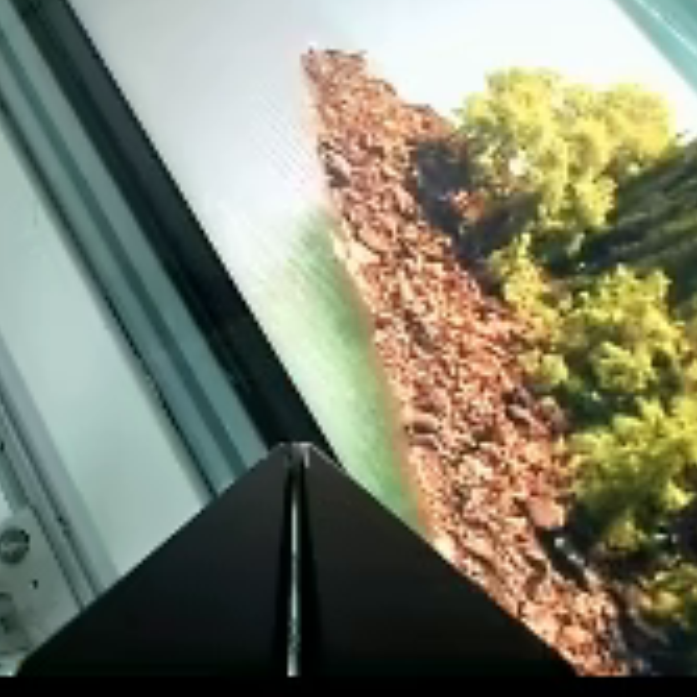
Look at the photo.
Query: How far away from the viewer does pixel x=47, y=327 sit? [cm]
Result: 57.0
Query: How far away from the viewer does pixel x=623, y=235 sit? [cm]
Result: 43.2
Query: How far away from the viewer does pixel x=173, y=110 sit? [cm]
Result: 56.5
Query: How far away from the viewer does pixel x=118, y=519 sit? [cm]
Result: 53.1
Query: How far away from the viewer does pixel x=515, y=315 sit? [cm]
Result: 44.0
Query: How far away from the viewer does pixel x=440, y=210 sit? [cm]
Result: 46.8
